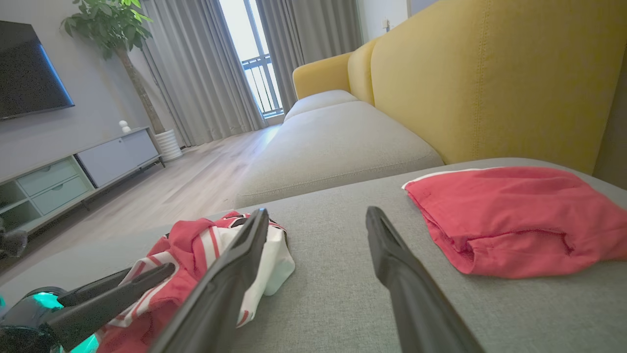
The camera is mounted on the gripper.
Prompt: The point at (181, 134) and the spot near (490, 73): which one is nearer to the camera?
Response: The spot near (490, 73).

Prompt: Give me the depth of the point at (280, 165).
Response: Approx. 0.68 m.

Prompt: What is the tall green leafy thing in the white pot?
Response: It is a potted plant with a tall trunk.

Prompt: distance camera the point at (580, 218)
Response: Approx. 0.19 m.

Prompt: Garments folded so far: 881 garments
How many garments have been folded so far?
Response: 881 garments

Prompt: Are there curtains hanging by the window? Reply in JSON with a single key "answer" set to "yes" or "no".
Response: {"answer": "yes"}

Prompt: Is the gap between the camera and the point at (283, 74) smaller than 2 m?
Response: No.

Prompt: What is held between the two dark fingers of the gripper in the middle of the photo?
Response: Nothing

